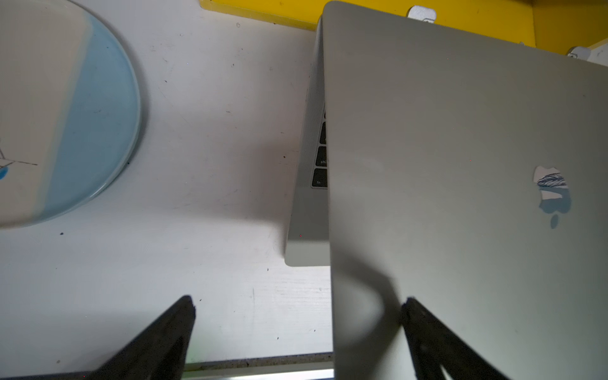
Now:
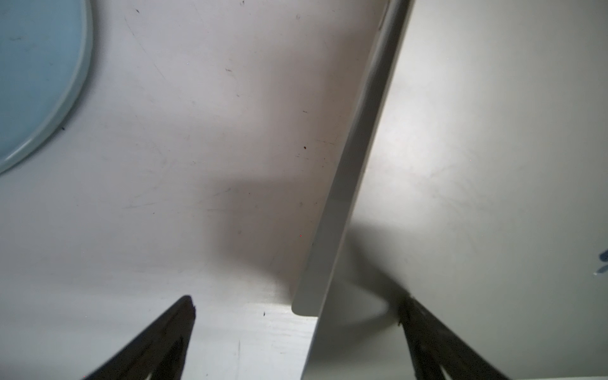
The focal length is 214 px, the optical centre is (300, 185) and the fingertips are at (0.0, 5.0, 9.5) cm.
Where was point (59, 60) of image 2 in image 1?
[124, 120]
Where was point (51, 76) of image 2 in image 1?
[121, 132]
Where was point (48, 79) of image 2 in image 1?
[119, 133]
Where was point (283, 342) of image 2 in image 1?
[282, 287]
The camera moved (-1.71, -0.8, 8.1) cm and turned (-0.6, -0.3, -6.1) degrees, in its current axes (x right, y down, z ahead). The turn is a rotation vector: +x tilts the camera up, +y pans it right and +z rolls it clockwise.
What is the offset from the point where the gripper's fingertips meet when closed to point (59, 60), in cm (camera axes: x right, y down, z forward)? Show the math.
Match in image 1: (124, 120)
Lens distortion: small
Corrected for the turn = (124, 120) rotated by (0.6, 0.3, 6.1) degrees = (133, 100)
Shift in x = 133 − 59 = 74 px
Pixels from centre = 133 − 300 = -167 px
Depth = (focal length × move right − pixels from centre × move ahead) / shift = (214 × (-1.71) − (-167) × 8.1) / 74 = (-365.94 − (-1352.7)) / 74 = 986.76 / 74 = 13.3 cm
Right of the camera ≈ -15.0 cm
Down from the camera ≈ -7.3 cm
From the fingertips = (right, down, depth) − fingertips = (-15.0, -7.3, 13.3) − (0.0, 5.0, 9.5) = (-15.0, -12.3, 3.8) cm
Between the fingers? no
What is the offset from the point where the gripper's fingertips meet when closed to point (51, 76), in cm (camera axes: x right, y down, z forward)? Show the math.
Match in image 1: (121, 132)
Lens distortion: small
Corrected for the turn = (121, 132) rotated by (0.6, 0.3, 6.1) degrees = (129, 111)
Shift in x = 129 − 51 = 78 px
Pixels from centre = 129 − 300 = -171 px
Depth = (focal length × move right − pixels from centre × move ahead) / shift = (214 × (-1.71) − (-171) × 8.1) / 78 = (-365.94 − (-1385.1)) / 78 = 1019.16 / 78 = 13.1 cm
Right of the camera ≈ -15.3 cm
Down from the camera ≈ -6.3 cm
From the fingertips = (right, down, depth) − fingertips = (-15.3, -6.3, 13.1) − (0.0, 5.0, 9.5) = (-15.3, -11.3, 3.6) cm
Between the fingers? no
